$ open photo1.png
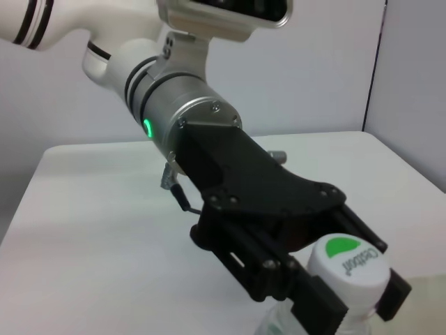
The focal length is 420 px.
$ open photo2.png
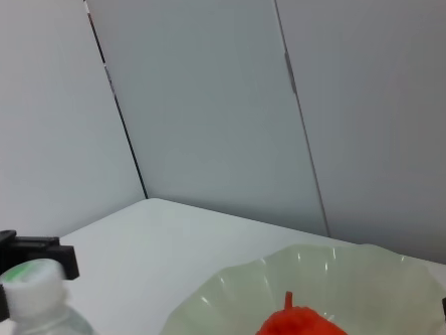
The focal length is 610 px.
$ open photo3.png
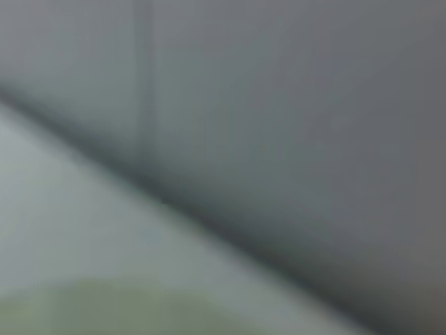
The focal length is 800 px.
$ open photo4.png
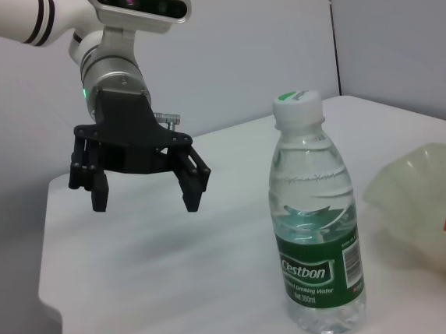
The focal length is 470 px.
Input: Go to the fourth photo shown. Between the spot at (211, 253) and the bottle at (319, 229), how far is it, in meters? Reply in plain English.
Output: Close to 0.201 m.
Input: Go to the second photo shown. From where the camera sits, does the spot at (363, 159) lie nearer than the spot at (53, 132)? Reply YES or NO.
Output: YES
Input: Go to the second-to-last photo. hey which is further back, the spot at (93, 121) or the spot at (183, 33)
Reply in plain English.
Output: It would be the spot at (93, 121).
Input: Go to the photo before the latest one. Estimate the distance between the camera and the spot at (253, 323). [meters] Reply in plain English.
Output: Somewhere near 0.490 m.
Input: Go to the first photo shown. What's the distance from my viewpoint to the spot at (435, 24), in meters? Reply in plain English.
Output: Its depth is about 0.630 m.
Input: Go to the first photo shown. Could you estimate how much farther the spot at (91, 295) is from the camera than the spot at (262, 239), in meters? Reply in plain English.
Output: About 0.230 m.
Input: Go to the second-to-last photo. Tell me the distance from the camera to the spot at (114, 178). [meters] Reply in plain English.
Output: It's about 0.605 m away.
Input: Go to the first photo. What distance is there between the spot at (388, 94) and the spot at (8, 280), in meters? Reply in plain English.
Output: Somewhere around 0.655 m.
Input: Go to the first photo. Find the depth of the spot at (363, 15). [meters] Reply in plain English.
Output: Close to 0.731 m.
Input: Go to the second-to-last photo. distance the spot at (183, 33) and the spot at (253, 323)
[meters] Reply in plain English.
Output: 0.182 m
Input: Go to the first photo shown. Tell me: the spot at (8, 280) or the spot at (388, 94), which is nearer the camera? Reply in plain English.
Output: The nearer one is the spot at (8, 280).
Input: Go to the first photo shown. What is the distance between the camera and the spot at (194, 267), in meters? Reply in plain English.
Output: Maybe 0.466 m.
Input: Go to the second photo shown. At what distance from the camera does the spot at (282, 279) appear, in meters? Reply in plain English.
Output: It's 0.545 m away.
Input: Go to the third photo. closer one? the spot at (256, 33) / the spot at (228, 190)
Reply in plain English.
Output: The spot at (256, 33) is in front.
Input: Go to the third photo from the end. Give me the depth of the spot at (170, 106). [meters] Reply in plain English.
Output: 0.885 m from the camera.
